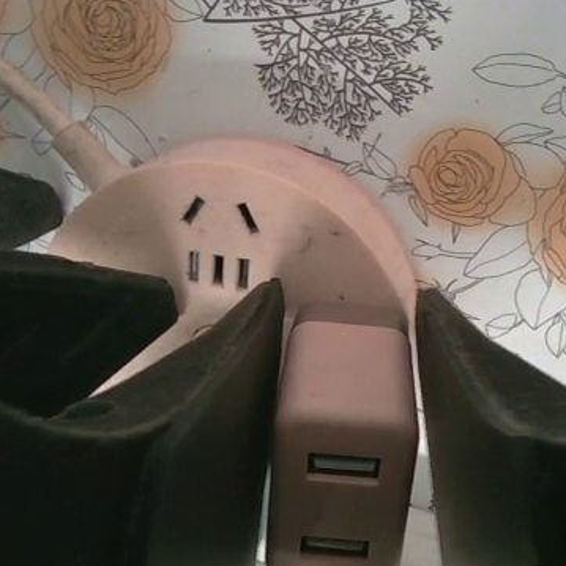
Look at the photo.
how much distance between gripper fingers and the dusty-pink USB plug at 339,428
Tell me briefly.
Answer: About 42 mm from the dusty-pink USB plug at 339,428.
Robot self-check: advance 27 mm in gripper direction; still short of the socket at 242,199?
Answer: No.
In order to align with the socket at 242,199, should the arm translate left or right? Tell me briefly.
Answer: I'd say left.
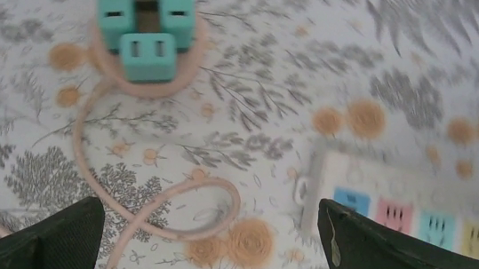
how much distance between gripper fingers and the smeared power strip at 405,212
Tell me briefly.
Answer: About 241 mm from the smeared power strip at 405,212.
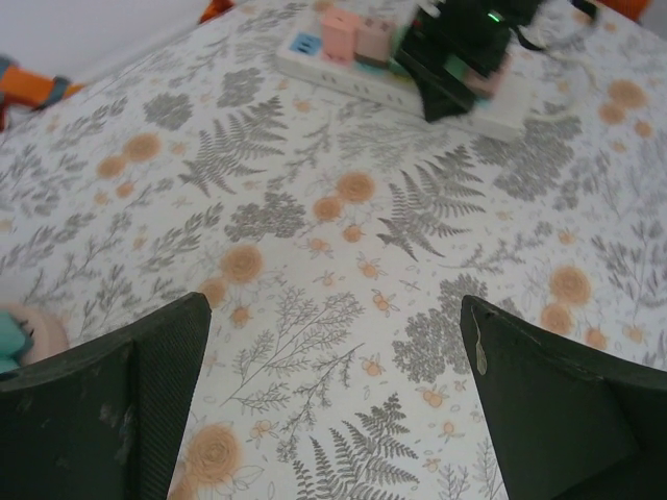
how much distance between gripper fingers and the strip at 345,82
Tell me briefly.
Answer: About 413 mm from the strip at 345,82.
